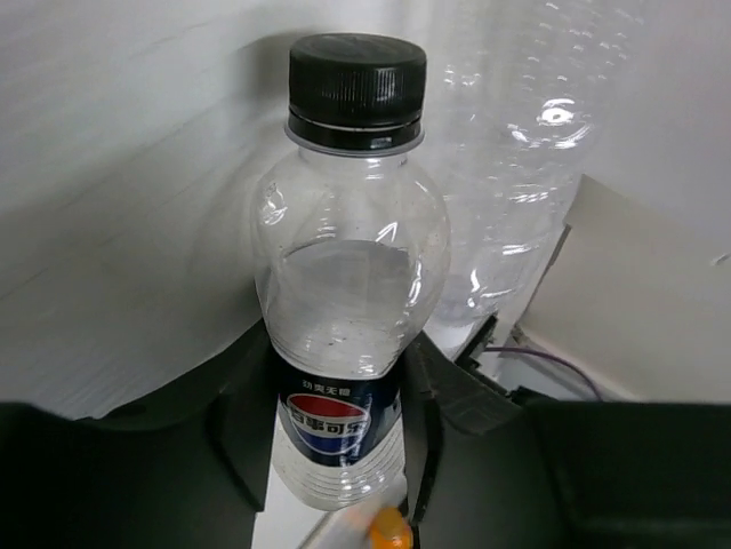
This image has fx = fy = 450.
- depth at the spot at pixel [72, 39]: 7.2 cm
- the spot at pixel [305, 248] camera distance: 10.1 cm
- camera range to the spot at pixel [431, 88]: 16.2 cm
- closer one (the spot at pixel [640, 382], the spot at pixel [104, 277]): The spot at pixel [104, 277]
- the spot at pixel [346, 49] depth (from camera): 8.5 cm
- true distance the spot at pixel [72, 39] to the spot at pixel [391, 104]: 5.4 cm
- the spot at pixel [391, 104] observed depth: 8.4 cm
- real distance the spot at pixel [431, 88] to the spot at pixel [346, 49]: 8.5 cm
